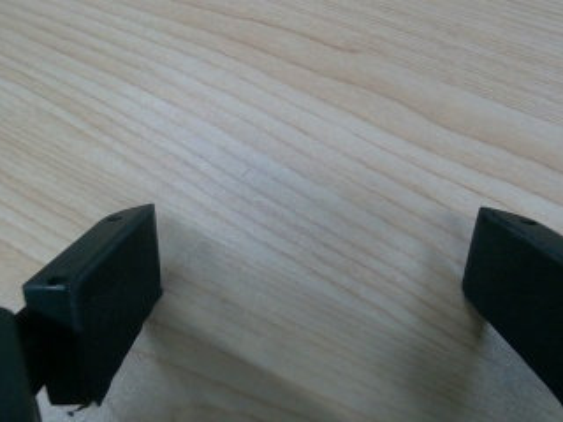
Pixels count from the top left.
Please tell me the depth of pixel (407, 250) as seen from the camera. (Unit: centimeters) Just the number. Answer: 10.8
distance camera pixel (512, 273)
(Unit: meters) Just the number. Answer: 0.074
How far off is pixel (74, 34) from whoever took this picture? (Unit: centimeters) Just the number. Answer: 14.5
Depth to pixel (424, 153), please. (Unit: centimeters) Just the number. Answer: 12.2
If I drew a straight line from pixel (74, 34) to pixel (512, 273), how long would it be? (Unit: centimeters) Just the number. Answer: 16.4
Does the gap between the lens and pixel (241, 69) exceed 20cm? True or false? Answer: False.
